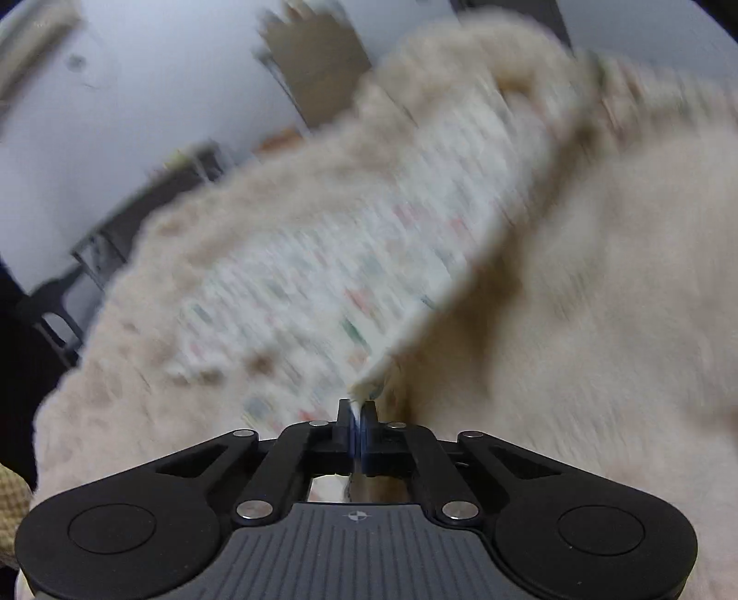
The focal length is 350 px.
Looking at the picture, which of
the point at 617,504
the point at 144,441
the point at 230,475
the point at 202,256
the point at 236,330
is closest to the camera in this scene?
the point at 617,504

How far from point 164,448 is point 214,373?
9.0 centimetres

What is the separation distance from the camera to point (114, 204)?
1.667 metres

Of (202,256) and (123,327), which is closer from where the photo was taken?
(123,327)

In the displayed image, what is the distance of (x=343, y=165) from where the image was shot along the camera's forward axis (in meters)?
0.616

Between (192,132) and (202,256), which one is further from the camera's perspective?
(192,132)

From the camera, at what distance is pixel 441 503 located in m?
0.063

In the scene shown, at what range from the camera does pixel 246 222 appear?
58.0 centimetres

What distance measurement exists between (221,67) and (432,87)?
154.7cm

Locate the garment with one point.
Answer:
[351, 259]

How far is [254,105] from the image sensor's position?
154.4 centimetres

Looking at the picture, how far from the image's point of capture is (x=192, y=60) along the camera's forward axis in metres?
1.308

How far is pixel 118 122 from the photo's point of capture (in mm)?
1401

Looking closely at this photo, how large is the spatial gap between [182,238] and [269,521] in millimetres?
815

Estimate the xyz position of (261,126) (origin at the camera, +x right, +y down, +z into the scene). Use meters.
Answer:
(-0.534, -1.092, 1.619)

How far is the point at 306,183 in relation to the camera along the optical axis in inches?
25.57

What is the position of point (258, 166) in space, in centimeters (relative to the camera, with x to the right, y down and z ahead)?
(-31.0, -48.7, 95.2)

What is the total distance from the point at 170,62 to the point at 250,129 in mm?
677
